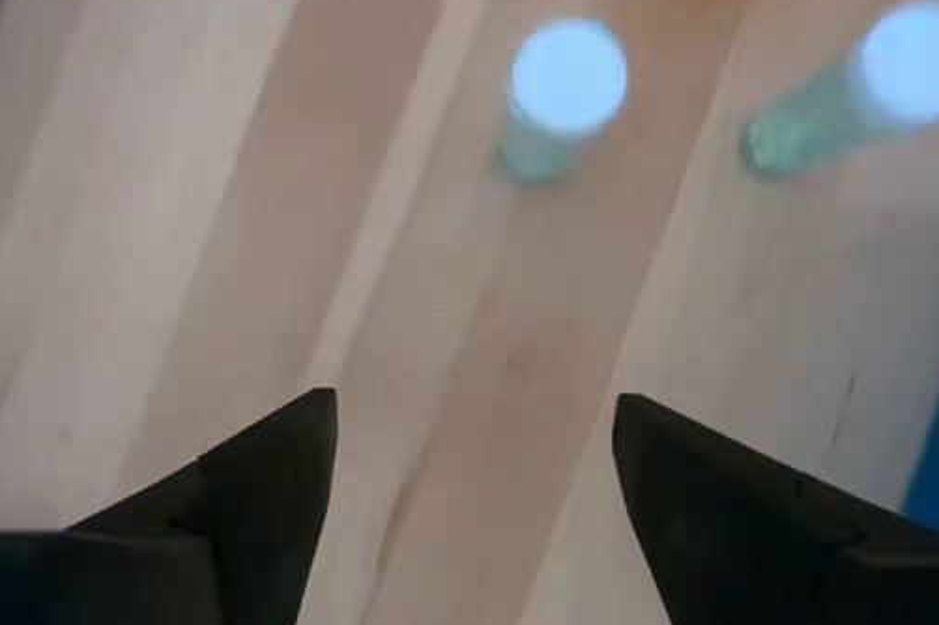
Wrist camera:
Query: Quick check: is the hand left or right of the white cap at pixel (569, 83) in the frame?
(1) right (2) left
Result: (2)
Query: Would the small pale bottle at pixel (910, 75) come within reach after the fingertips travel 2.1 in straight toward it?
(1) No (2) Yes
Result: (1)
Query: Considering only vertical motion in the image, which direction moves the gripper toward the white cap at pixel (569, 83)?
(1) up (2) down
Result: (1)
